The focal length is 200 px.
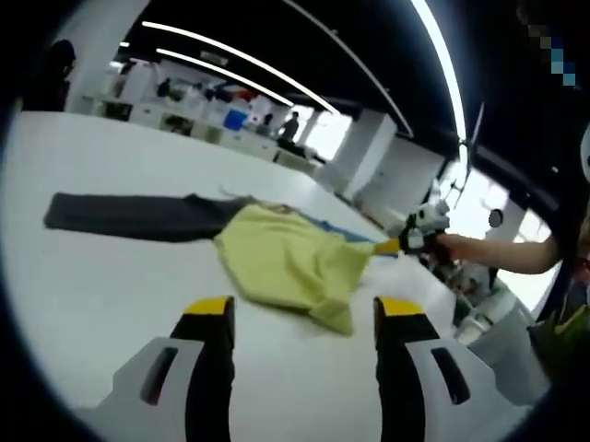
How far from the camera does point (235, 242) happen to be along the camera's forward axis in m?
0.297

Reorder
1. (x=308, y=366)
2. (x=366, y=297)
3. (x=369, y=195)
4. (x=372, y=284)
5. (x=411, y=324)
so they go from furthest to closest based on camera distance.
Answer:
(x=369, y=195) > (x=372, y=284) > (x=366, y=297) > (x=308, y=366) > (x=411, y=324)

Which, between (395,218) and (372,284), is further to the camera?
(395,218)

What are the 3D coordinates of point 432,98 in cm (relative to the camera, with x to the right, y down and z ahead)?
(221.1, -200.9, 231.9)

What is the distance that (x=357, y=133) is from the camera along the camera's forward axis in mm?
4097

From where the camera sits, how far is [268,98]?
5261 mm

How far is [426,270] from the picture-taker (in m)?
0.708

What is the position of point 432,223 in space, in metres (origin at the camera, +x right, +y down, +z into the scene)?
(0.276, 0.013, 0.350)

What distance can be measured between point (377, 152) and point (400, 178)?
2.822 ft

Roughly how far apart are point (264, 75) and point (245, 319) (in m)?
6.140

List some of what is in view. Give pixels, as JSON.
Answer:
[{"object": "white table", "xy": [111, 276]}, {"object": "grey sleeve", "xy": [129, 214]}]

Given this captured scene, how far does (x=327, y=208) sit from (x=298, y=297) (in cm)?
58.5

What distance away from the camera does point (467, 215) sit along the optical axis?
105.27 inches

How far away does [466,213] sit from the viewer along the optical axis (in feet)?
8.833

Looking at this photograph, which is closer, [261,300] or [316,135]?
[261,300]

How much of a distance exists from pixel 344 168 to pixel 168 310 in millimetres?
4416

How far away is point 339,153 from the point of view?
440.1 cm

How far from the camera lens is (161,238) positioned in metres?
0.221
